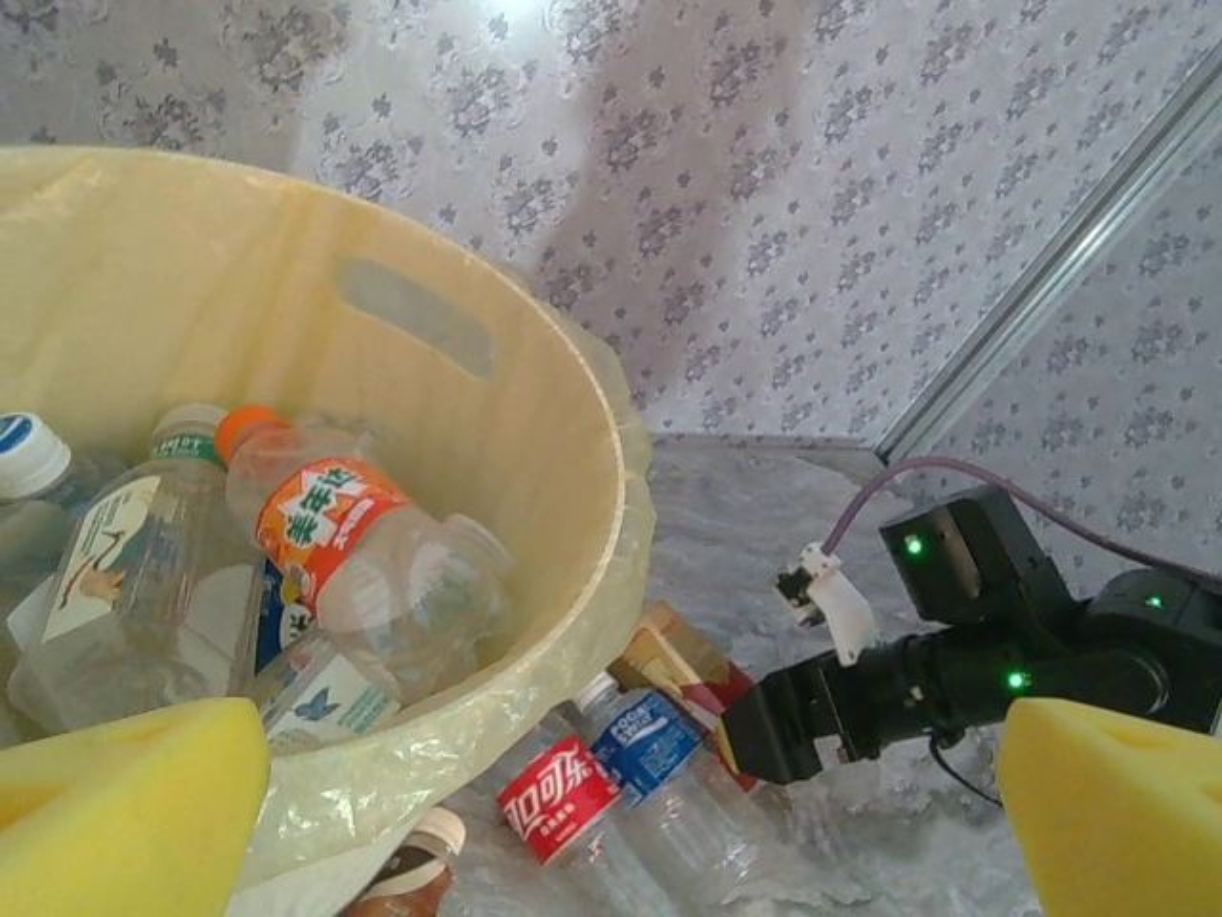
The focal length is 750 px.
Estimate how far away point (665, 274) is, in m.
0.65
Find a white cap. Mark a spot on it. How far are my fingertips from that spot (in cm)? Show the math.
Where the fingertips would meet: at (630, 741), depth ≈ 9.3 cm
White cap: at (35, 457), depth ≈ 30.1 cm
Forward = object depth − fingertip depth = 30.1 − 9.3 = 20.8 cm
Right of the fingertips ≈ -23.9 cm
Down from the fingertips ≈ -3.6 cm
Distance = √(forward² + right² + down²) = √(20.8² + (-23.9)² + (-3.6)²) = 31.9 cm
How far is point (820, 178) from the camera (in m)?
0.63
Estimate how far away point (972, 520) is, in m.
0.39
